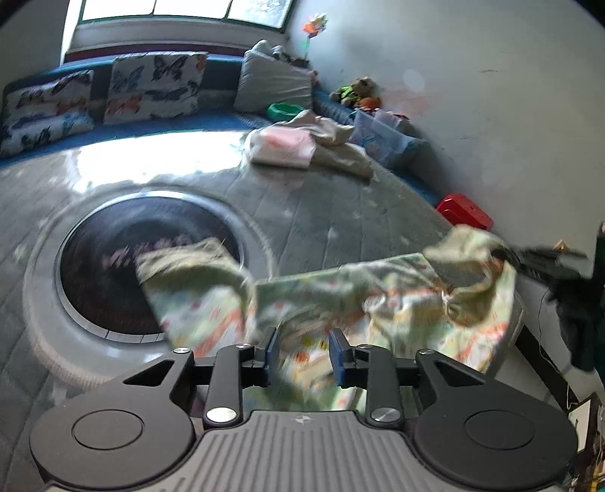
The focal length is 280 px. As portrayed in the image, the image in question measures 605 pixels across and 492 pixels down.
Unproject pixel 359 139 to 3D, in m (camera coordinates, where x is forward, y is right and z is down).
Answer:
(1.665, 0.353, -0.821)

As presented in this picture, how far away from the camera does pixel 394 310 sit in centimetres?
30.9

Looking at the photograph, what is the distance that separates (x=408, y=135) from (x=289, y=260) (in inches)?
64.71

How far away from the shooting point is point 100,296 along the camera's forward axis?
0.232 meters

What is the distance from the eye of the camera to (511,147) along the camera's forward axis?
116.5 cm

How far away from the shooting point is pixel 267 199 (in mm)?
428

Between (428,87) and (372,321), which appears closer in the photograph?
(372,321)

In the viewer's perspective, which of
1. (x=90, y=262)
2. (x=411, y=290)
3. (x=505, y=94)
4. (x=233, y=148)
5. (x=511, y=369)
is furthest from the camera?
(x=511, y=369)

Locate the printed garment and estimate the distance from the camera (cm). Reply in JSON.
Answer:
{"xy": [340, 299], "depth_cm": 30.1}

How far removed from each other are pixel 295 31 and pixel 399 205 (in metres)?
2.649

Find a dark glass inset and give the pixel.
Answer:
[114, 273]

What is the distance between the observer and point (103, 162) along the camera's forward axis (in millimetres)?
378

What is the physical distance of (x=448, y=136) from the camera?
1.449 metres

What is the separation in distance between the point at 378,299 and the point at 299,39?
9.251 feet

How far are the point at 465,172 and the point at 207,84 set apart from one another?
1746 mm

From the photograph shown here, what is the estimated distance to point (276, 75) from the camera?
5.465ft

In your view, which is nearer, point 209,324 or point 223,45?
point 209,324

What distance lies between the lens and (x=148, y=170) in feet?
1.300

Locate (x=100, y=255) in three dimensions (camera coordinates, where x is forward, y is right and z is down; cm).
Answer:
(26.2, -23.5, -1.3)

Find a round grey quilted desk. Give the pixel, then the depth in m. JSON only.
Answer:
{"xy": [340, 212], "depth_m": 0.466}

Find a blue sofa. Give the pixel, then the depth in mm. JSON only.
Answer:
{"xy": [212, 121], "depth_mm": 1443}
